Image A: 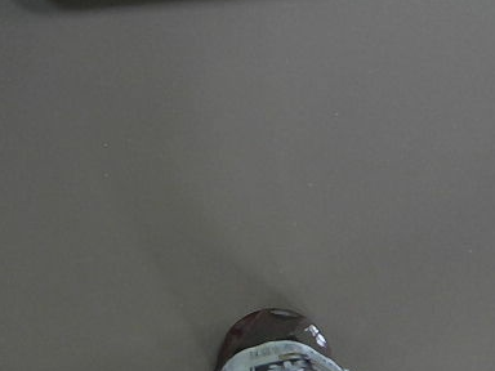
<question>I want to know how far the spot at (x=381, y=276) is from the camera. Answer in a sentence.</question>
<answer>That's 13.6 inches.</answer>
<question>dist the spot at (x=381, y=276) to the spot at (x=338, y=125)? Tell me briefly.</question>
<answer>roughly 3.6 inches</answer>
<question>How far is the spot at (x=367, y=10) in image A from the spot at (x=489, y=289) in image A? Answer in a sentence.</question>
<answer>That's roughly 7.0 inches.</answer>
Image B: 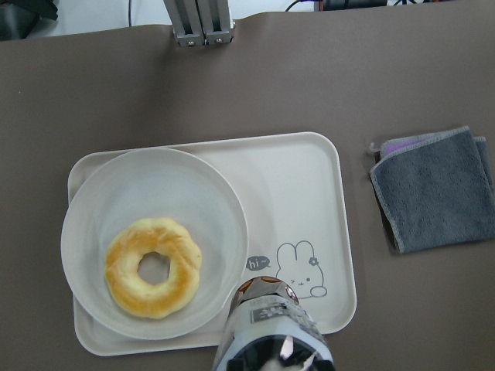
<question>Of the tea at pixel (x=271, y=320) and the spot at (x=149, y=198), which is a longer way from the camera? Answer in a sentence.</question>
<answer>My answer is the spot at (x=149, y=198).</answer>
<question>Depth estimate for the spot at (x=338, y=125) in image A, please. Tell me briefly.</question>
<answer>Estimated at 13.9 inches.</answer>
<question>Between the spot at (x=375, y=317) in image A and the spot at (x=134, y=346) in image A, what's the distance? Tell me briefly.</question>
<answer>Roughly 5.5 inches in a straight line.</answer>
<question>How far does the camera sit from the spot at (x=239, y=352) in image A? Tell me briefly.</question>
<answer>11.4 inches.</answer>
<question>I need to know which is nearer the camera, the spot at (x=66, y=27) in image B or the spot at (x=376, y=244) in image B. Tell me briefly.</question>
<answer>the spot at (x=376, y=244) in image B</answer>
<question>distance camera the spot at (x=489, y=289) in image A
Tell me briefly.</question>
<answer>13.5 inches.</answer>
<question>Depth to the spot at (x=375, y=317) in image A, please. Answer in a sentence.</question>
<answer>I'd estimate 13.6 inches.</answer>
